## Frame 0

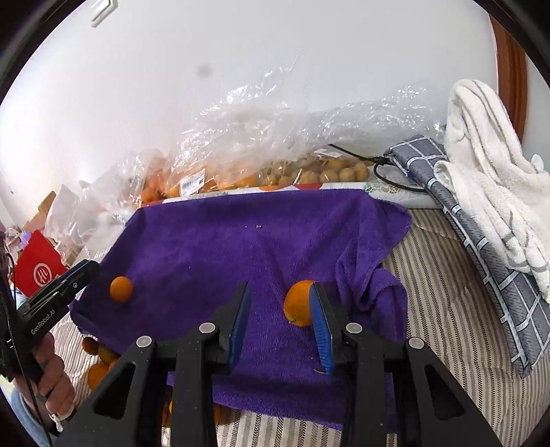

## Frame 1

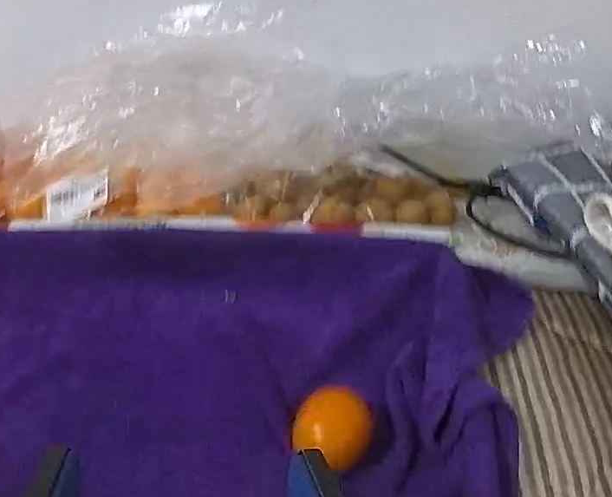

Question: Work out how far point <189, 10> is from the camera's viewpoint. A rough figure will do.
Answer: 36 cm

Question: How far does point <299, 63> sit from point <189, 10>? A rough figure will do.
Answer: 9 cm

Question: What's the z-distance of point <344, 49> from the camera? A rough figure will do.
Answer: 40 cm

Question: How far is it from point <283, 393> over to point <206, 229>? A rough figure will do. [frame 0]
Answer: 21 cm

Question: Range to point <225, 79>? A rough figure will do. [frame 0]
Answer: 28 cm

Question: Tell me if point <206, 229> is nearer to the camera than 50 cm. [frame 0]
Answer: Yes

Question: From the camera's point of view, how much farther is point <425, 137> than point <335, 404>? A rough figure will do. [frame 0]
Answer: 12 cm

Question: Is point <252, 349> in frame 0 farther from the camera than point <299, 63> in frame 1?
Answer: No

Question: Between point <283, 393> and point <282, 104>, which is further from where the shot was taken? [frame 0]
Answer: Point <282, 104>

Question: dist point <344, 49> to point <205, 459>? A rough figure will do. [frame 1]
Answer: 31 cm

